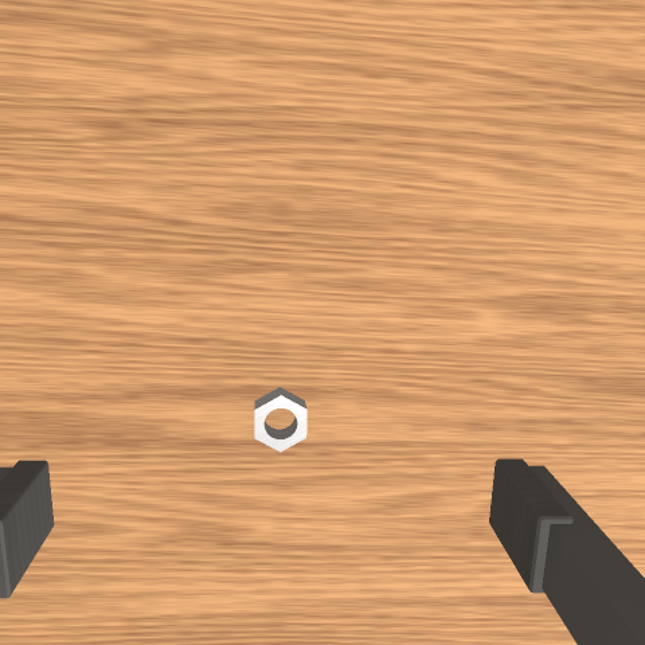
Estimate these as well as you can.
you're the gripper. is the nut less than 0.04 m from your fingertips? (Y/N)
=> N
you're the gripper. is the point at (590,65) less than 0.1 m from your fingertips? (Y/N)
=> N
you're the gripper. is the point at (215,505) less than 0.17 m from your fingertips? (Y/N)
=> Y
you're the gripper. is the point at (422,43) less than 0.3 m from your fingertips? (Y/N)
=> Y
